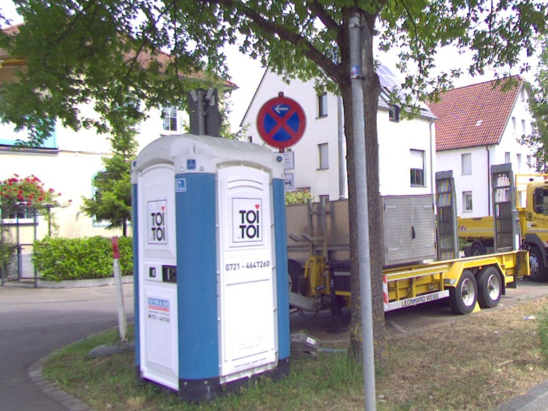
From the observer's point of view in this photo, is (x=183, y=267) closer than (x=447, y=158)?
Yes

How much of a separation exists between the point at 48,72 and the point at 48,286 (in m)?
10.4

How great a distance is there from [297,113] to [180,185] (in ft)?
6.58

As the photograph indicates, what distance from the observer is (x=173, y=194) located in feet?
14.7

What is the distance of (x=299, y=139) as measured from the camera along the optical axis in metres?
5.86

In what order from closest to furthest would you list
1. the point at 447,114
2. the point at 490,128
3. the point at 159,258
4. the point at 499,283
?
the point at 159,258 → the point at 499,283 → the point at 490,128 → the point at 447,114

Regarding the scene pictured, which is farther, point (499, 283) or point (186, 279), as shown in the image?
point (499, 283)

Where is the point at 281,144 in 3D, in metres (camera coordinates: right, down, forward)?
(0.10, -0.68, 5.89)

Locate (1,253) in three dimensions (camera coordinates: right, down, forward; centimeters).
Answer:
(-771, 134, 1520)

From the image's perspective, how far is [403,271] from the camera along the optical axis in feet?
24.0

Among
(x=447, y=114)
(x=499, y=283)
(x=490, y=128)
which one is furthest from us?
(x=447, y=114)

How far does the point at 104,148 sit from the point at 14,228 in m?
3.88

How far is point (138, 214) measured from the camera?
4968 mm

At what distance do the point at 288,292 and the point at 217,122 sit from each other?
8.76 ft

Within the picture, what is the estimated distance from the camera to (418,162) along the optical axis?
30.8m

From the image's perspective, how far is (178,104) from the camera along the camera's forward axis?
20.5 m

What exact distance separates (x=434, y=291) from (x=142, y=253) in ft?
17.6

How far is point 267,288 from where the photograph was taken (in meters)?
7.17

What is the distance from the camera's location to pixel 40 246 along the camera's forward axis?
14889mm

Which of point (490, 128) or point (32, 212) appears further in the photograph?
point (490, 128)

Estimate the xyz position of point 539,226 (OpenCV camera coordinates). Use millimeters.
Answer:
(7211, 534, 13047)

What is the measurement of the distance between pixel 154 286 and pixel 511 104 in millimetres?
40371

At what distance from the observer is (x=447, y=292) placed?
805 cm
